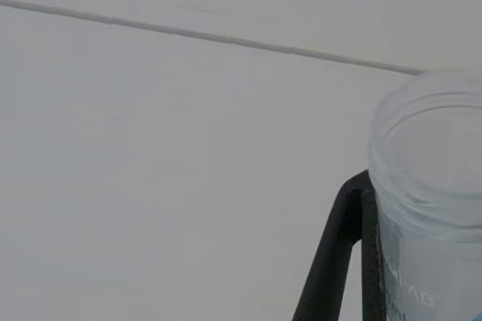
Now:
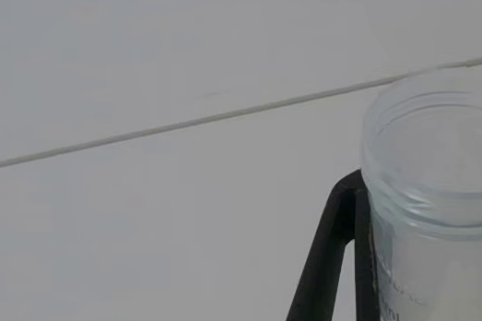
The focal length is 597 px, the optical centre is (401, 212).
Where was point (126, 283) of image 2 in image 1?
[38, 177]
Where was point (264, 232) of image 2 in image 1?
[217, 175]
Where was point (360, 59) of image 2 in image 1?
[370, 35]
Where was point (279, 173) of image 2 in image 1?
[251, 119]
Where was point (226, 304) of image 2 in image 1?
[150, 237]
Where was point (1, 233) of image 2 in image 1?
out of view
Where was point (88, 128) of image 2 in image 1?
out of view
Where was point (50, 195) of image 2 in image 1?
out of view
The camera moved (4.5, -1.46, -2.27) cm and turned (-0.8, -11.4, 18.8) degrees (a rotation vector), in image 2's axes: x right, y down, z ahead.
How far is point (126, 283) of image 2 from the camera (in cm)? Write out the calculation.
Match in image 1: (38, 177)
Lens distortion: small
Without the rotation = (38, 177) rotated by (0.8, 11.4, -18.8) degrees = (189, 262)
Shift in x = 189 − 126 = 63 px
Pixels from centre = 189 − 401 = -212 px
Depth = (focal length × move right − pixels from centre × move ahead) / shift = (597 × 4.5 − (-212) × (-2.27)) / 63 = (2686.5 − 481.24) / 63 = 2205.26 / 63 = 35.0 cm
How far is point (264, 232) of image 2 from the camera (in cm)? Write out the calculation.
Match in image 1: (217, 175)
Lens distortion: small
Without the rotation = (217, 175) rotated by (0.8, 11.4, -18.8) degrees = (336, 208)
Shift in x = 336 − 264 = 72 px
Pixels from centre = 336 − 401 = -65 px
Depth = (focal length × move right − pixels from centre × move ahead) / shift = (597 × 4.5 − (-65) × (-2.27)) / 72 = (2686.5 − 147.55) / 72 = 2538.95 / 72 = 35.3 cm
